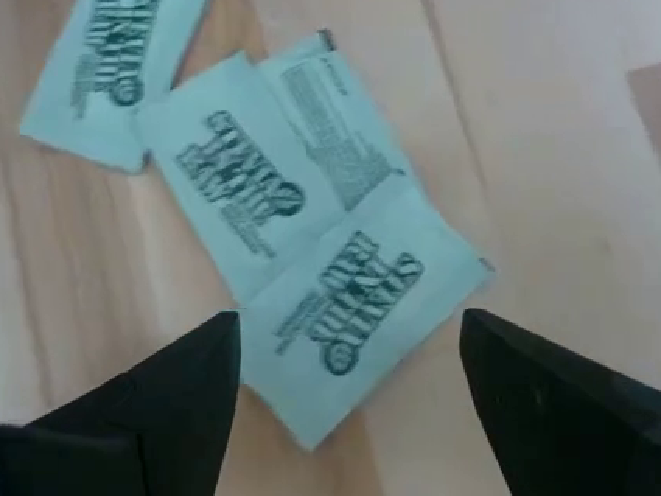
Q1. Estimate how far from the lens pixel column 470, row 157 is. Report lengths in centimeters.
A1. 12.5 centimeters

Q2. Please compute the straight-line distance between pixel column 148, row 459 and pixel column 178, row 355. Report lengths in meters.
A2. 0.023 meters

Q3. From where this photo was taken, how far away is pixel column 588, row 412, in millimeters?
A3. 66 millimeters

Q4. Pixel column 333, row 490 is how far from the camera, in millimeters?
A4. 115 millimeters

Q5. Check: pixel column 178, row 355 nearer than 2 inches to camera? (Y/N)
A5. N

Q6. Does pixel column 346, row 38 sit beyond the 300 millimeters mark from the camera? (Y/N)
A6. N

